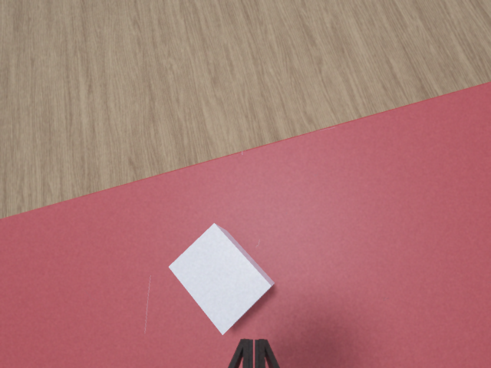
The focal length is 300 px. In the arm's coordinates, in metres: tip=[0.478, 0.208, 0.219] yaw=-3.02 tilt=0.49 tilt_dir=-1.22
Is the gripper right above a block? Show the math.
Block: pixel (221, 277)
Where the gripper would land: (271, 308)
Error right in the picture: about -0.033 m
Error up in the picture: about 0.026 m
Picture right, in the arm's axes = (cos(yaw), sin(yaw)) = (cos(-3.02), sin(-3.02)) = (-0.993, -0.121)
Picture up, in the arm's axes = (-sin(yaw), cos(yaw)) = (0.121, -0.993)
Move = error right * picture right + error up * picture up = -0.033 * (-0.993, -0.121) + 0.026 * (0.121, -0.993) = (0.036, -0.022) m
Target = tip + move = (0.478, 0.208) + (0.036, -0.022) = (0.514, 0.186) m
Distance to move = sqrt(0.036^2 + (-0.022)^2) = 0.042 m
Lined up (within 0.02 m)? 0.042 >= 0.02, so no
